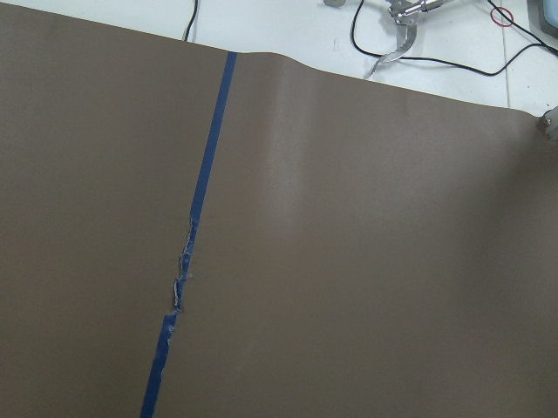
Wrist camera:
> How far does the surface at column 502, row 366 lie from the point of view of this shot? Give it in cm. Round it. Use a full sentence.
Relative to the camera, the surface at column 502, row 366 sits at a depth of 37 centimetres.
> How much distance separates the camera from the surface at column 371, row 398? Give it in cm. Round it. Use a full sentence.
In camera coordinates, the surface at column 371, row 398 has a depth of 34 centimetres.
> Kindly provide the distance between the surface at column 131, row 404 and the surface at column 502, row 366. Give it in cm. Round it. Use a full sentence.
From the surface at column 131, row 404 to the surface at column 502, row 366 it is 32 centimetres.
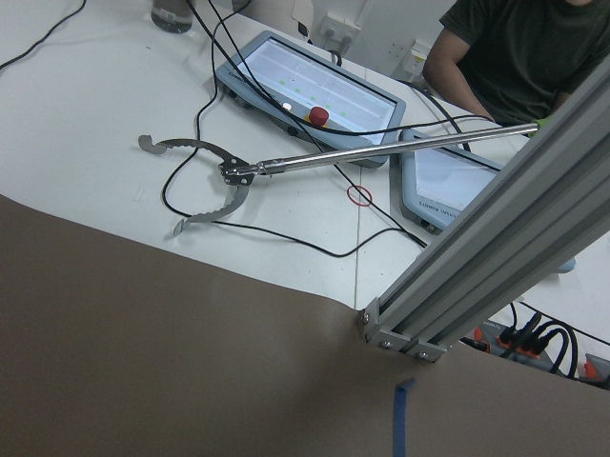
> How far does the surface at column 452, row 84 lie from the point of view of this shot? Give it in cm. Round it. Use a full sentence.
Relative to the camera, the surface at column 452, row 84 sits at a depth of 123 centimetres.
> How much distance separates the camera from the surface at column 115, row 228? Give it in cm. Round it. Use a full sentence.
In camera coordinates, the surface at column 115, row 228 has a depth of 47 centimetres.
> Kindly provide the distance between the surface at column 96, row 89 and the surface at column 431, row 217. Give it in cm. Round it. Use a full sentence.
From the surface at column 96, row 89 to the surface at column 431, row 217 it is 49 centimetres.
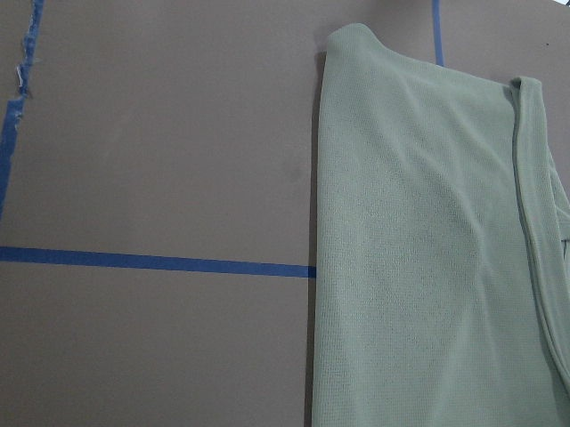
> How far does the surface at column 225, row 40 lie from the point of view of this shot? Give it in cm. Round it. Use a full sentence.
Relative to the camera, the surface at column 225, row 40 sits at a depth of 38 centimetres.
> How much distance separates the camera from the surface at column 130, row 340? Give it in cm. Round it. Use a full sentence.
In camera coordinates, the surface at column 130, row 340 has a depth of 29 centimetres.
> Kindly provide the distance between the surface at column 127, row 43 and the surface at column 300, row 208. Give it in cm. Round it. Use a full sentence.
From the surface at column 127, row 43 to the surface at column 300, row 208 it is 20 centimetres.
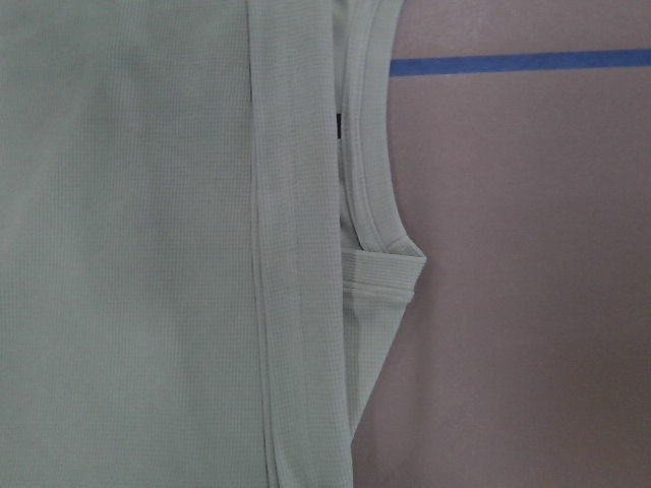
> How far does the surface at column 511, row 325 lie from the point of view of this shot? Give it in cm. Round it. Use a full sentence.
Relative to the camera, the surface at column 511, row 325 sits at a depth of 26 centimetres.
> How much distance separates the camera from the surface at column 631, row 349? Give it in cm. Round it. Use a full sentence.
In camera coordinates, the surface at column 631, row 349 has a depth of 26 centimetres.
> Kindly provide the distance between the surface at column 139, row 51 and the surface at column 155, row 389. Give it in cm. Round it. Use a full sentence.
From the surface at column 139, row 51 to the surface at column 155, row 389 it is 20 centimetres.
